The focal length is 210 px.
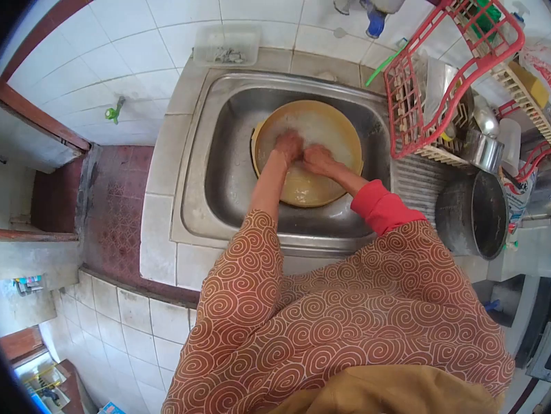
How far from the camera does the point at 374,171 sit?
0.549 meters

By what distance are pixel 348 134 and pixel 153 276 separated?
0.576 metres

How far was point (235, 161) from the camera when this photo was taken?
56.9 cm

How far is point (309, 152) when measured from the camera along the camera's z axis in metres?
0.484

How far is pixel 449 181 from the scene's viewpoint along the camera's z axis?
1.531 feet

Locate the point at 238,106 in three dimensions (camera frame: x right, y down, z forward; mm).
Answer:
(-107, -277, 539)

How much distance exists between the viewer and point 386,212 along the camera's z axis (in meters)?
0.319

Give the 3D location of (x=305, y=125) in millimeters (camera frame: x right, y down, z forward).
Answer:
(74, -210, 514)

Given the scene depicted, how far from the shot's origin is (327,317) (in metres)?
0.229

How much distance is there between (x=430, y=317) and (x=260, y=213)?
0.269 m

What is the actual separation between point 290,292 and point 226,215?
277mm

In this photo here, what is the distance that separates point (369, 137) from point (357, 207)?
30.2 centimetres

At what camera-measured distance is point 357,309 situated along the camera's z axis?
0.228m

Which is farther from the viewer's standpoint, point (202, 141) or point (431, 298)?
point (202, 141)

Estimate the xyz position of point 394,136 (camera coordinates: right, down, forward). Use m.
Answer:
(0.299, -0.179, 0.456)

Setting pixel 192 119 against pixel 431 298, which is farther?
pixel 192 119

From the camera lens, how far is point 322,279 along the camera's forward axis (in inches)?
14.74

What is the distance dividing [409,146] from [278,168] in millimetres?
292

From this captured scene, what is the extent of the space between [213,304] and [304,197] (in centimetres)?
34.9

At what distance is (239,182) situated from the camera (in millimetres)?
577
